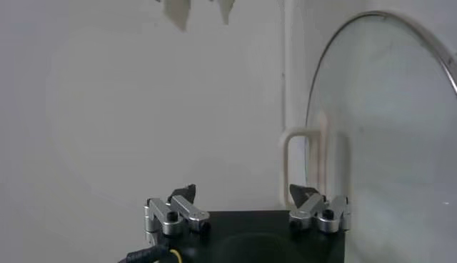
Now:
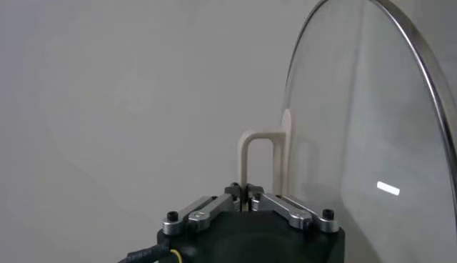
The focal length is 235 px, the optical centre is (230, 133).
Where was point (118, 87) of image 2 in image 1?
[75, 116]
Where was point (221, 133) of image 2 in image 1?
[174, 152]
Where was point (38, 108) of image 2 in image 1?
out of view
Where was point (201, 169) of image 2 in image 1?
[159, 186]
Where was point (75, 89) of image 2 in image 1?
[32, 120]
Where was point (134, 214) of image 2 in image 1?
[98, 237]
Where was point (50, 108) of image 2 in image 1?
[6, 140]
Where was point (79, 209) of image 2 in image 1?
[40, 238]
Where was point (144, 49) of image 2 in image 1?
[98, 81]
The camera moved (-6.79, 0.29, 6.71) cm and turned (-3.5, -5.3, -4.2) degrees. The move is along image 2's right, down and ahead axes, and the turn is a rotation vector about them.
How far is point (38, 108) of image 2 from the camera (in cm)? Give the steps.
Match in image 1: out of view, so can't triangulate
Depth ≈ 62.1 cm
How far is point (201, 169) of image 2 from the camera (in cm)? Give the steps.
Match in image 1: (159, 186)
Lens distortion: small
With the camera's turn undone = (159, 186) rotated by (3.5, 5.3, 4.2) degrees = (180, 166)
Disparity in x = 180 - 201 = -21 px
Pixels from centre = 180 - 230 = -50 px
Depth = (focal length × move right - pixels from centre × move ahead) / disparity = (235 × (-6.79) - (-50) × 6.71) / (-21) = (-1595.65 - (-335.5)) / (-21) = -1260.15 / (-21) = 60.0 cm
